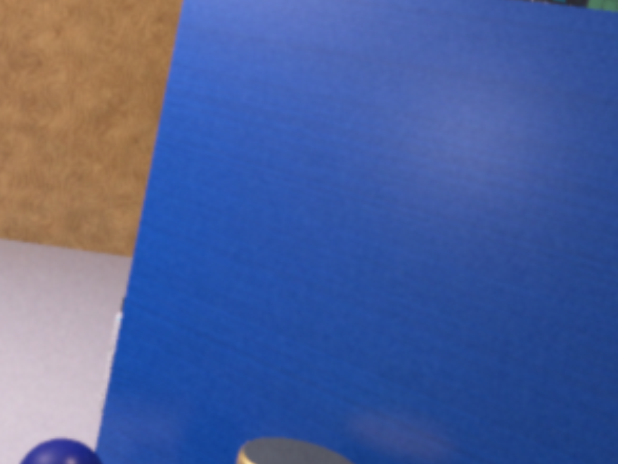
Quick one: the spot at pixel (64,152) nearer the lens than the spot at pixel (494,368)? Yes or no?
no
If I'm looking through this camera, how far away is the spot at pixel (315,53) (mm)?
Somewhere near 639 millimeters.
Find the distance between the spot at pixel (195,165) and the camera. Give it in mm.
Estimated at 700 millimeters.
Looking at this photo, what's the depth of the spot at pixel (355,315) (mm)?
Estimated at 613 millimeters.
Distance between the spot at pixel (355,315) and the spot at pixel (195,165) please
Give it in mm.
About 180 millimeters.
